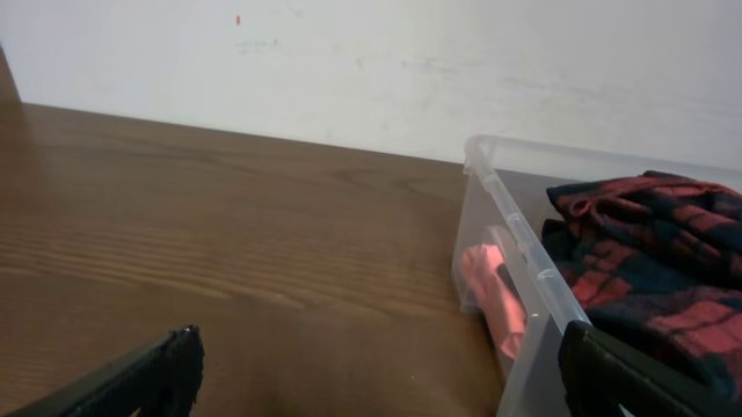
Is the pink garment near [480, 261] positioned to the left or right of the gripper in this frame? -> right
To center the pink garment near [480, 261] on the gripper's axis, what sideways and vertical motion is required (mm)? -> 86 millimetres right / 99 millimetres down
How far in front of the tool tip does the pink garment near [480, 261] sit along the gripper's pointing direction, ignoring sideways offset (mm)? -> 184 millimetres
